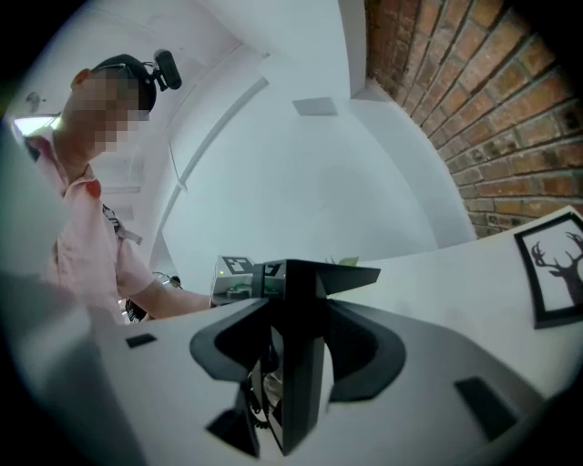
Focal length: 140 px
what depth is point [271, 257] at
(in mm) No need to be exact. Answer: roughly 897mm
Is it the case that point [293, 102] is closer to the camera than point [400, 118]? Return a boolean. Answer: false
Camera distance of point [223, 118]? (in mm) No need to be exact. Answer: roughly 873mm
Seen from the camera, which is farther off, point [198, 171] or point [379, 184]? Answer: point [198, 171]
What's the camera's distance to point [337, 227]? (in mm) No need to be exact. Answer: roughly 724mm
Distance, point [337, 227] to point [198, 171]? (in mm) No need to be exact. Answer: roughly 1310mm
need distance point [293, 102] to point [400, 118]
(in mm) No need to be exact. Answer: roughly 545mm
